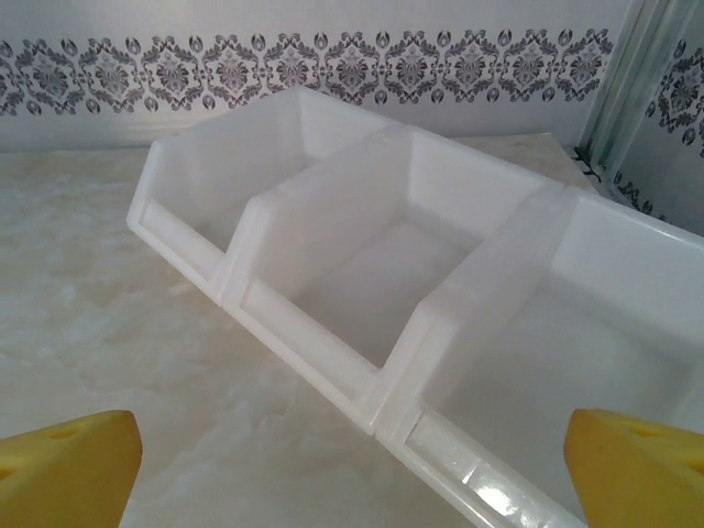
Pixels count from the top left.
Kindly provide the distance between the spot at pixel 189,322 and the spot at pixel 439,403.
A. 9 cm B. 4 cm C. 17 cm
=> C. 17 cm
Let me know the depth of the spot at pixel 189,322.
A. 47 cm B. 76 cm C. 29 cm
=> C. 29 cm
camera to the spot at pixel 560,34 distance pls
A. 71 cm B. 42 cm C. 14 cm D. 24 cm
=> B. 42 cm
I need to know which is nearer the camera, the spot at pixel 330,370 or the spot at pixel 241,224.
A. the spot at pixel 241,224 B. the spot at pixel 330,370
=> B. the spot at pixel 330,370
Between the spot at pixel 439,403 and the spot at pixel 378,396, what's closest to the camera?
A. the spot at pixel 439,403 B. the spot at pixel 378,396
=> B. the spot at pixel 378,396
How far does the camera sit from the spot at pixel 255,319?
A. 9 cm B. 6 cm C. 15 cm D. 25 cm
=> D. 25 cm
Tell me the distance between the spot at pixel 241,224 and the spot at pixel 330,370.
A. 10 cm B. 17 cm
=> A. 10 cm
